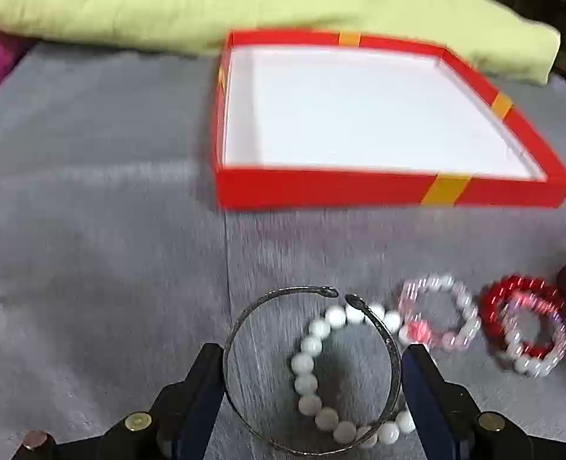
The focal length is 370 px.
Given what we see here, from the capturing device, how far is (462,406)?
0.080 metres

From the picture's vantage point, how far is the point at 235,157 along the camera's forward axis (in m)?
0.236

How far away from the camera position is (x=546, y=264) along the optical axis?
0.639 ft

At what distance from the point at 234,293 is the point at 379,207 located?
4.05 inches

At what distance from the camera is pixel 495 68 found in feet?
1.399

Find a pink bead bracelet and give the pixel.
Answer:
(438,310)

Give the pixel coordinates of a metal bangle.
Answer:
(311, 371)

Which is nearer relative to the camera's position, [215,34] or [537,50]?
[215,34]

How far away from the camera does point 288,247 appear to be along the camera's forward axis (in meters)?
0.194

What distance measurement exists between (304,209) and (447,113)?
196 mm

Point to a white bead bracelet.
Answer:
(340, 374)

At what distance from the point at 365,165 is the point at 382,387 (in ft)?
0.482

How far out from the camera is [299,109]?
28.7cm

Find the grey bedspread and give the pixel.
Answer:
(72, 230)

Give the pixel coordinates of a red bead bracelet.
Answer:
(526, 320)

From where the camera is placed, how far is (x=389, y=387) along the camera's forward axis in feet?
0.475

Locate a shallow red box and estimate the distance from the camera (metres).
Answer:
(389, 188), 0.204 metres

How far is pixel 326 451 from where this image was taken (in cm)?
12.7

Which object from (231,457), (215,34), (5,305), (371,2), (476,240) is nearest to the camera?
(231,457)

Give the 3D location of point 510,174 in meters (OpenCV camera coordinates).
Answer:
(0.183, -0.049, 0.253)

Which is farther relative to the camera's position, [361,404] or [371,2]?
[371,2]

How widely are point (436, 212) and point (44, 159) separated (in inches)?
11.56

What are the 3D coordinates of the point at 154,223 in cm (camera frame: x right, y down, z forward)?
(-7.5, -0.5, 20.3)
